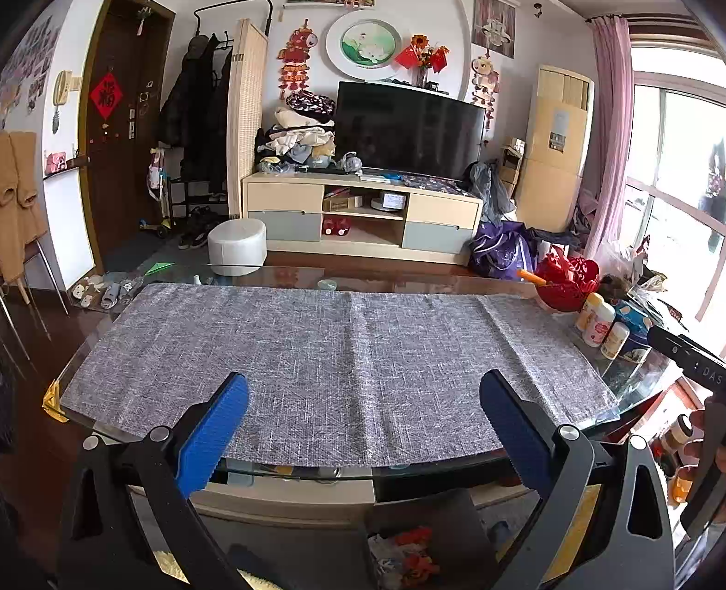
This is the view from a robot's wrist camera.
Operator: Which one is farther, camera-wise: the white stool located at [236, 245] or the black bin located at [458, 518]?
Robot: The white stool
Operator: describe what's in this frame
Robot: A cluttered living room seen over a glass table with a grey cloth on it, with a TV stand against the far wall and robot gripper arms in the foreground.
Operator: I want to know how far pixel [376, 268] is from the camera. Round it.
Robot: 168 cm
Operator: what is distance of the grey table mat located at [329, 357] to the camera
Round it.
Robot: 45 cm
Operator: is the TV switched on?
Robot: No, its screen is dark.
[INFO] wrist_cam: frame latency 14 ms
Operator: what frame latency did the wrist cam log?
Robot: 14 ms
